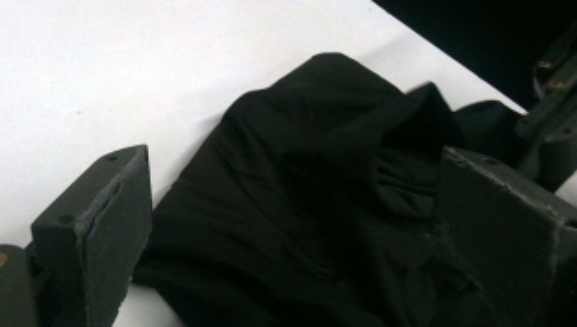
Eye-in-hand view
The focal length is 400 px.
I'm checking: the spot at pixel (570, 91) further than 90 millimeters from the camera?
Yes.

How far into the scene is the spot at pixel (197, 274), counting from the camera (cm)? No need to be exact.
Somewhere near 14 centimeters.

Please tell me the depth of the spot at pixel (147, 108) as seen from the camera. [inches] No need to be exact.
8 inches.

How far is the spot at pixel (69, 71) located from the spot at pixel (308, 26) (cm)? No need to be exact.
I get 21 centimeters.

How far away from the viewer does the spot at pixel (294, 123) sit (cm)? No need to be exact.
Estimated at 23 centimeters.

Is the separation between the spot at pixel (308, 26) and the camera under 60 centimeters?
Yes.

